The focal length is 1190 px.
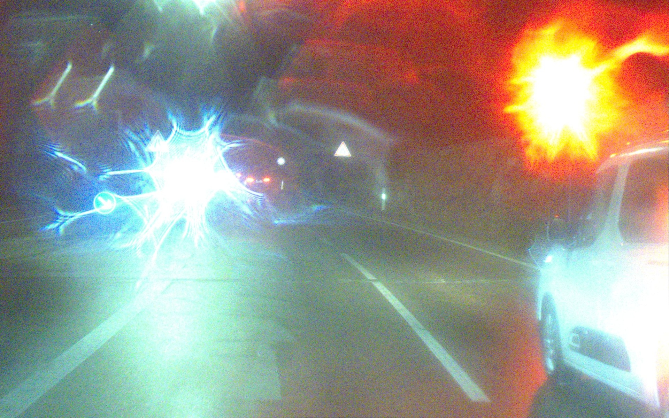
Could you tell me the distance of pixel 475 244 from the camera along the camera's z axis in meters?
27.5

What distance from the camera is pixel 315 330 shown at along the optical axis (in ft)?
40.0

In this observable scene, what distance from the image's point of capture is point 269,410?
7928mm

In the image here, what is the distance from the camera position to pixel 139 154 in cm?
4090

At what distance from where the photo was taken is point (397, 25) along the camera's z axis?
69919mm

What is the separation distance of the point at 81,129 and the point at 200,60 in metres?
8.81

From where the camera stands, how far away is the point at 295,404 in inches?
327

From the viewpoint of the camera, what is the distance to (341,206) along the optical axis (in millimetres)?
59912

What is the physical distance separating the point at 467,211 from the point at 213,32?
11424 mm

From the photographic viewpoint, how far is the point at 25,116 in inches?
1277

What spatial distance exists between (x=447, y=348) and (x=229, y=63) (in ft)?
103

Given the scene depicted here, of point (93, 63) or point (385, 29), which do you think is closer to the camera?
point (93, 63)

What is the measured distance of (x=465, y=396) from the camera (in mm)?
8452

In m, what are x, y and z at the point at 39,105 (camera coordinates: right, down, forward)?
(-8.05, -2.72, 32.79)

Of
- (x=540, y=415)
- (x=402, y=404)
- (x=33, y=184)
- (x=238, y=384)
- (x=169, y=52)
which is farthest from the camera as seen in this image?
(x=169, y=52)

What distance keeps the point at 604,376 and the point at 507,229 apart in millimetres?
21735

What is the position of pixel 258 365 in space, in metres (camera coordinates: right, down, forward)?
(-0.59, 1.29, 9.62)

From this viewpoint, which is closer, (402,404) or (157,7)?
(402,404)

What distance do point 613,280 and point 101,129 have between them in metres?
27.1

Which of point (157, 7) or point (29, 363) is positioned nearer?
point (29, 363)

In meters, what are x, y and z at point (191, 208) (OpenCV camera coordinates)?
(-4.85, 0.12, 41.19)

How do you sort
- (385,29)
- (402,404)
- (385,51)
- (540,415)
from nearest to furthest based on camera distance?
(540,415) → (402,404) → (385,51) → (385,29)

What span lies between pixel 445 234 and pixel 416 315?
18.2 m
